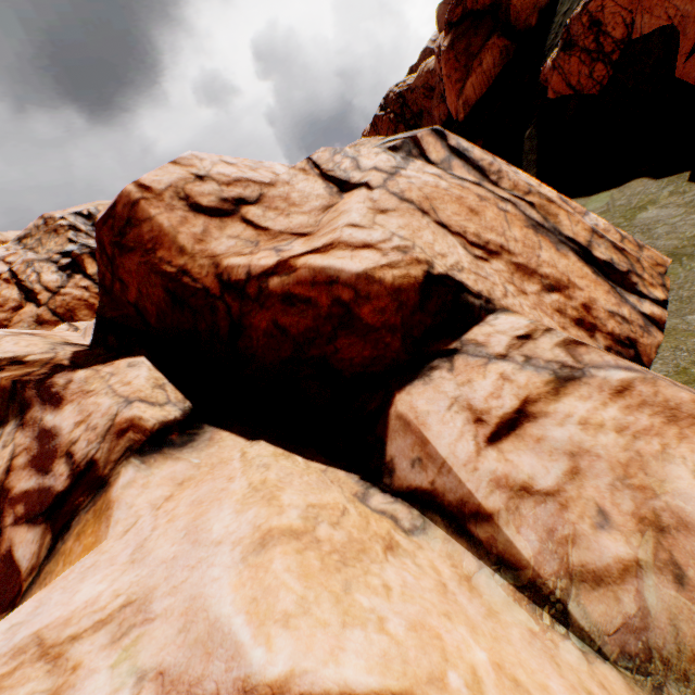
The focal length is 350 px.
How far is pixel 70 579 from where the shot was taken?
3.04 meters

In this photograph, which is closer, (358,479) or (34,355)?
(358,479)

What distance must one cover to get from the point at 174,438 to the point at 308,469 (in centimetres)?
200

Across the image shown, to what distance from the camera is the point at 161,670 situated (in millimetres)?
2137

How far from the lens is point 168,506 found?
390 cm

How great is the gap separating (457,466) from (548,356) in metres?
1.94

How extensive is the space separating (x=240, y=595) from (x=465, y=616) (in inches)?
70.5

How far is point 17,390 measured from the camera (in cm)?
518

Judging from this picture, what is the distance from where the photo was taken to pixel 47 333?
24.9 feet

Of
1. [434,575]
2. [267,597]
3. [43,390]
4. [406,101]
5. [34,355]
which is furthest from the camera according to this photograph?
[406,101]

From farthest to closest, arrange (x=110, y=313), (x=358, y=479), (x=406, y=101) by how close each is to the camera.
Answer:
(x=406, y=101)
(x=110, y=313)
(x=358, y=479)

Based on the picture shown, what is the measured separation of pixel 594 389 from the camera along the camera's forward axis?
13.3 ft

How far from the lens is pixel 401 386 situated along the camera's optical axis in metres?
5.01

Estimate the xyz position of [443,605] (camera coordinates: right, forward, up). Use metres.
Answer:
(0.79, 2.87, -2.13)

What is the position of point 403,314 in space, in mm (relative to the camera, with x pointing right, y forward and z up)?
(842, 5230, 499)

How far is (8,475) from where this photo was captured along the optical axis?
4.62m

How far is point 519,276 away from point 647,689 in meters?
6.08

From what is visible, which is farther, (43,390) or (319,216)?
(319,216)

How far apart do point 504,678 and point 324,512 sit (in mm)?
1970

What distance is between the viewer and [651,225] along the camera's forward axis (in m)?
11.5

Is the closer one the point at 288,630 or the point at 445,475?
the point at 288,630

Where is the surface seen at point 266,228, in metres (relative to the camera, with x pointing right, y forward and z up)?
(-1.55, 6.64, 2.27)

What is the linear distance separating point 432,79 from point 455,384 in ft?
178
